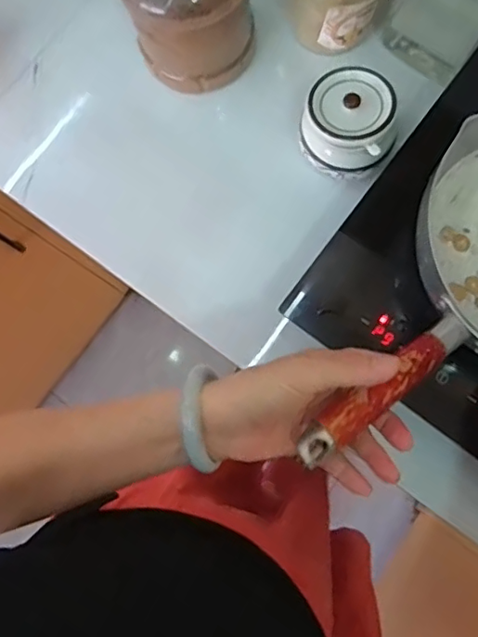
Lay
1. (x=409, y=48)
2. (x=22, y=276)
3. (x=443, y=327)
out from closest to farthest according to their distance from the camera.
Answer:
(x=443, y=327) < (x=409, y=48) < (x=22, y=276)

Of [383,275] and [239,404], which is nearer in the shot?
[239,404]

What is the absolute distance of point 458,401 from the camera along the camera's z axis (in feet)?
2.136

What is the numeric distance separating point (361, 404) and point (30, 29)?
0.606 metres

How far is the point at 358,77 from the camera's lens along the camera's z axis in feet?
1.695

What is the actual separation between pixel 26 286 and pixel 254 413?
69.4 cm

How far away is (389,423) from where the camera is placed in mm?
383

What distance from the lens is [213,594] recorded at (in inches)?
20.61

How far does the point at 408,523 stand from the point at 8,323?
990 mm

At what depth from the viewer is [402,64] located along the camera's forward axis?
2.074ft

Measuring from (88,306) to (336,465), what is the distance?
78.3cm

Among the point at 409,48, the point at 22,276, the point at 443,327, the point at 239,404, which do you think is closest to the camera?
the point at 239,404

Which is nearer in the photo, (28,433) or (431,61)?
(28,433)

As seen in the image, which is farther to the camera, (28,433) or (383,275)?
(383,275)

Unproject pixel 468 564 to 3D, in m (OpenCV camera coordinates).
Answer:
(0.385, 0.411, 0.941)

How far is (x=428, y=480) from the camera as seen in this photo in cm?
58.7

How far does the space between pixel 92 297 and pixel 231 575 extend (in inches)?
25.97

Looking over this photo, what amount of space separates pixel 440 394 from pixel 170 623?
38.1 centimetres

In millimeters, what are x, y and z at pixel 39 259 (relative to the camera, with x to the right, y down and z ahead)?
(-327, -99, 919)

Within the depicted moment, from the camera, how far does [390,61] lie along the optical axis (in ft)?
2.066

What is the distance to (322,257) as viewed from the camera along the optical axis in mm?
498

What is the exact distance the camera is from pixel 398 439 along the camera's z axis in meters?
0.376

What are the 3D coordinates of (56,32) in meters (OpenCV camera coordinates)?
(-0.222, -0.347, 0.658)
